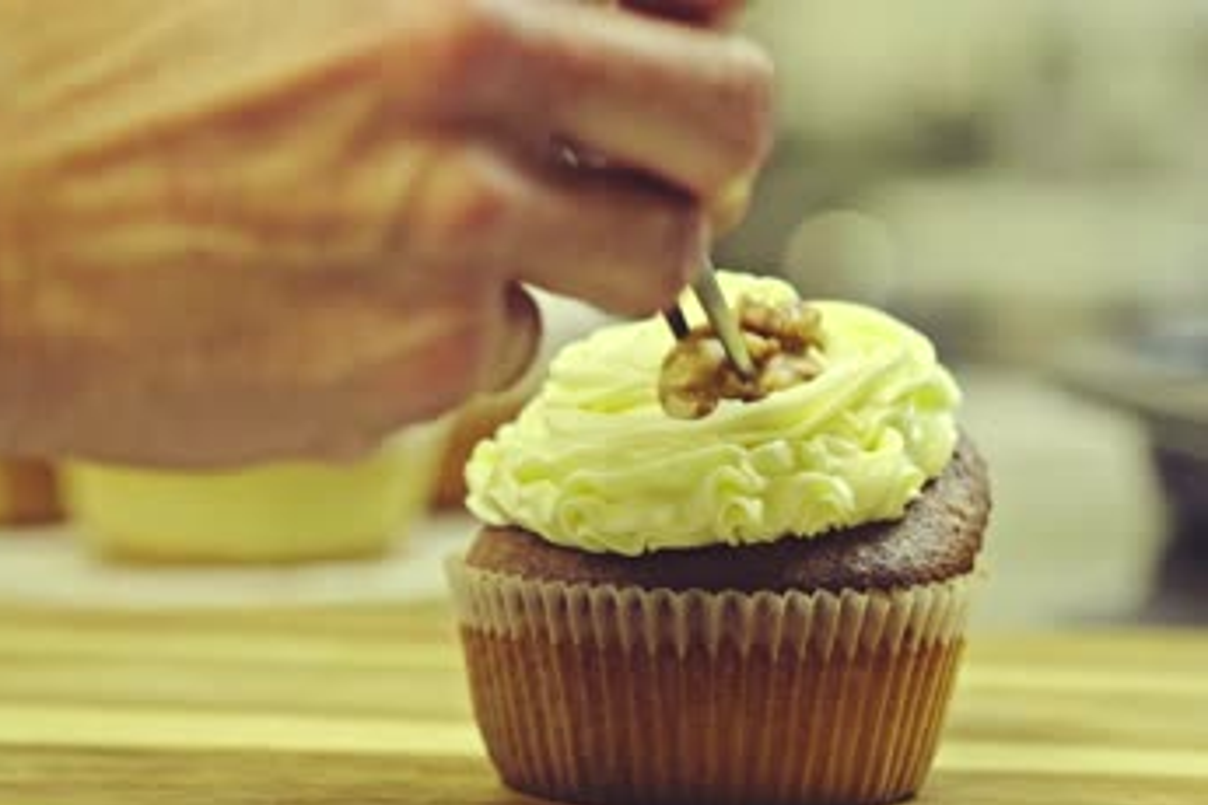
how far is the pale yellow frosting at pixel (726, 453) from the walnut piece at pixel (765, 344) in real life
2.1 cm
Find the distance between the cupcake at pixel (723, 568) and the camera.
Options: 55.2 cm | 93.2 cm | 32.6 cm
55.2 cm
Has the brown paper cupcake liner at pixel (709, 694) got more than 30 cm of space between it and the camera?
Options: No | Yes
Yes
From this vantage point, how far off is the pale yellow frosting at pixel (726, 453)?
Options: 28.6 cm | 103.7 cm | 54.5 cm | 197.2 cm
54.5 cm
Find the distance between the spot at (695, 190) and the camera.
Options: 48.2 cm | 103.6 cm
48.2 cm
